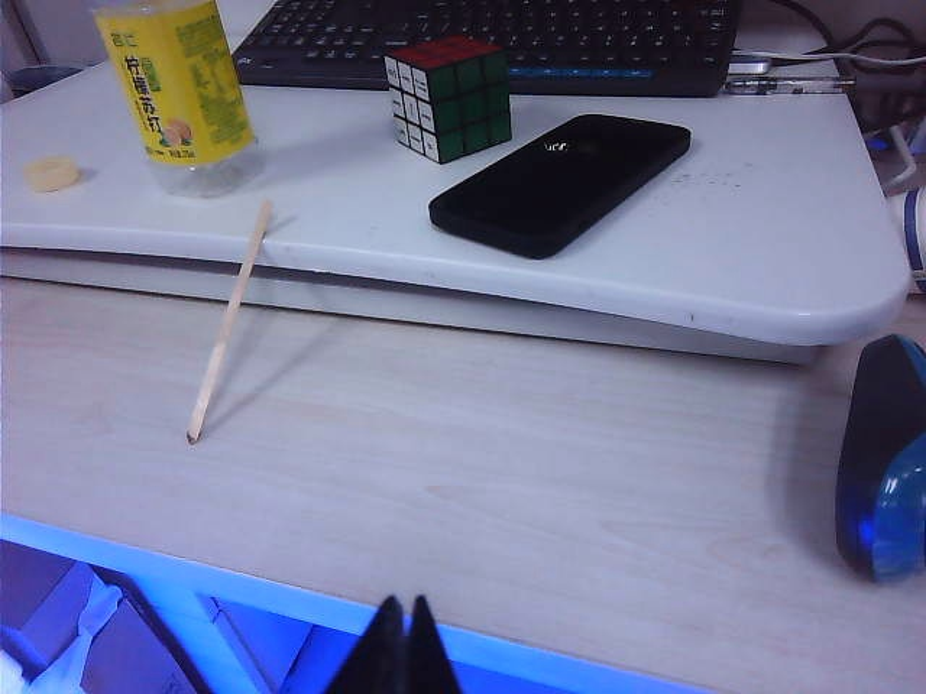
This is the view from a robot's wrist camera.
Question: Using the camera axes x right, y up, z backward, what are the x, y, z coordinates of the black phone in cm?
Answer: (3.0, 7.5, -34.6)

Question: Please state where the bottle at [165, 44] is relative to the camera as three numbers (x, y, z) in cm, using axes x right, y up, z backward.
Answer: (-16.7, 16.4, -36.0)

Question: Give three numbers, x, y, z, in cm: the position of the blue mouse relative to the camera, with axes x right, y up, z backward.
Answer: (13.4, -3.8, -21.6)

